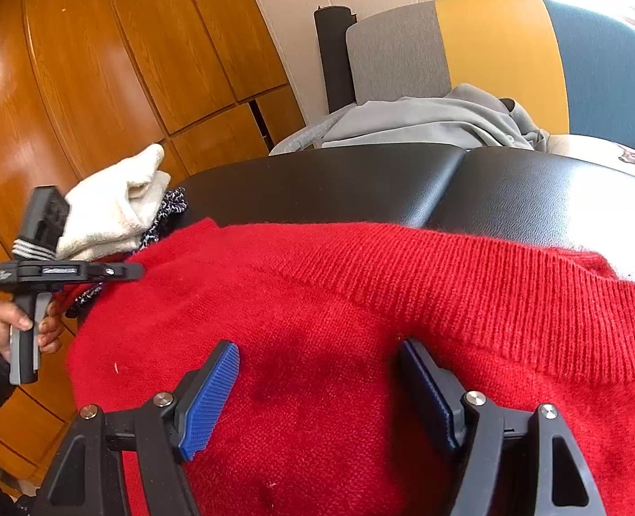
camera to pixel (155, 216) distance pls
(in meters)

~0.384 meters

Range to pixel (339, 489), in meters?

~0.069 meters

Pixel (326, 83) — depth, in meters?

~1.014 meters

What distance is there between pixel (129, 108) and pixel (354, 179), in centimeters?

~98.1 centimeters

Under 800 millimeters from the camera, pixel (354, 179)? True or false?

True

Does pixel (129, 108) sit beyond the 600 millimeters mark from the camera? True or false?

True

